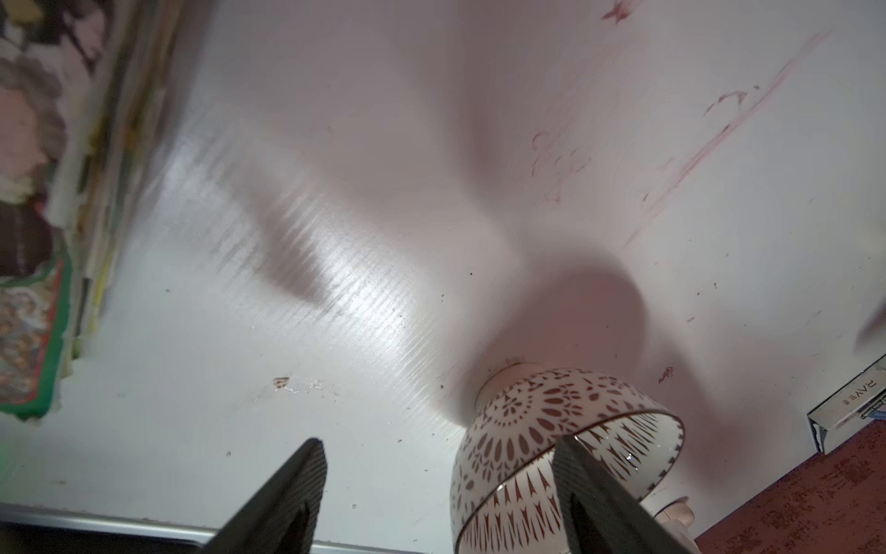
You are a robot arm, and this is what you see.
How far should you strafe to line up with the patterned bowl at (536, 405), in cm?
right: 4.0 centimeters
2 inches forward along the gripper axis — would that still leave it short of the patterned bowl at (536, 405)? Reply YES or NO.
NO
